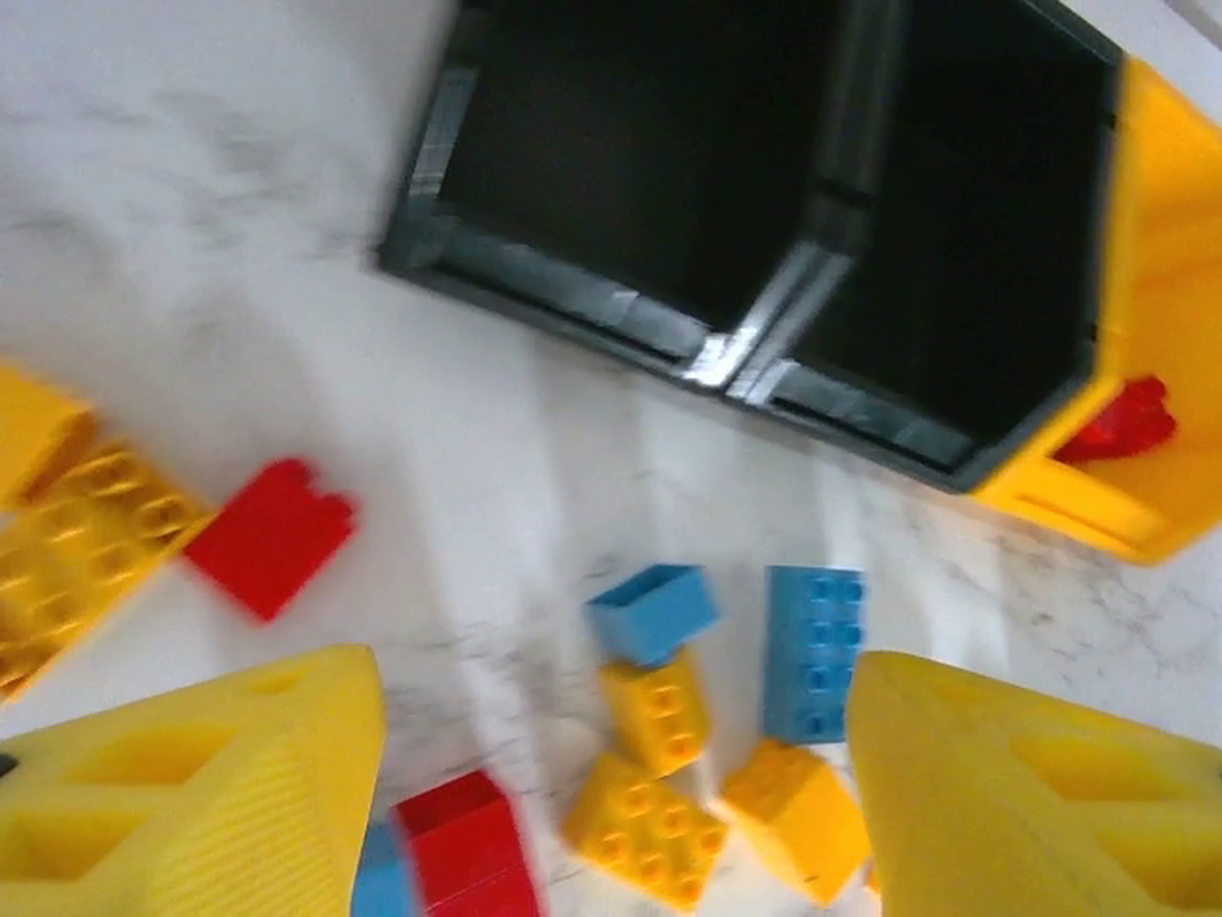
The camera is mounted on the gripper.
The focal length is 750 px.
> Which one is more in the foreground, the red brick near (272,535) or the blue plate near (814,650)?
red brick
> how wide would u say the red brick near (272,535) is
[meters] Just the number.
0.038
